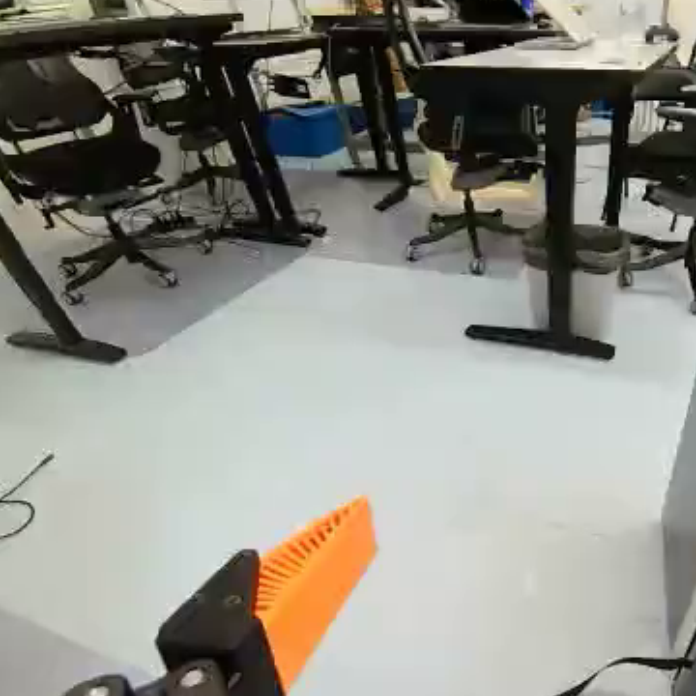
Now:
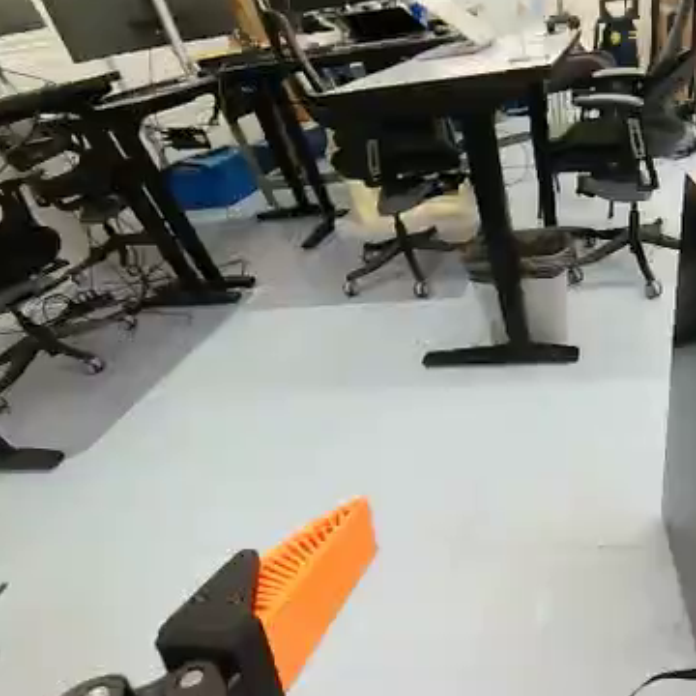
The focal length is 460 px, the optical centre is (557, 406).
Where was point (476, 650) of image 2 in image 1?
[462, 601]
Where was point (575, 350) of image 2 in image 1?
[611, 349]
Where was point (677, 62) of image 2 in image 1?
out of view
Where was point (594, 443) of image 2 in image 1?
[611, 438]
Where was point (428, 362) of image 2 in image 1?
[469, 334]
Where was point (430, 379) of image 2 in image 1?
[468, 352]
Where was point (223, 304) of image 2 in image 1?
[293, 246]
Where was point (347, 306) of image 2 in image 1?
[405, 269]
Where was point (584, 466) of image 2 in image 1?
[597, 458]
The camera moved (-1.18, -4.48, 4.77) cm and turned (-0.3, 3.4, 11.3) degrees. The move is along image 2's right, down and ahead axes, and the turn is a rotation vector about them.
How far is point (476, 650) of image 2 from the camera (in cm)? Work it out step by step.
Same point in image 1: (462, 601)
Lens distortion: small
With the camera's turn undone = (462, 601) rotated by (0.3, -3.4, -11.3) degrees = (474, 618)
Disparity in y = 618 - 650 = -32 px
Pixels from centre = 618 - 406 = 212 px
Depth = (focal length · move down - pixels from centre · move ahead) / disparity = (460 · (-4.48) - 212 · 4.77) / (-32) = (-2060.8 - 1011.24) / (-32) = -3072.04 / (-32) = 96.0 cm
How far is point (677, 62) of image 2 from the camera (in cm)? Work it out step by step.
Same point in image 1: out of view, so can't triangulate
Depth by eye ≈ 143.3 cm
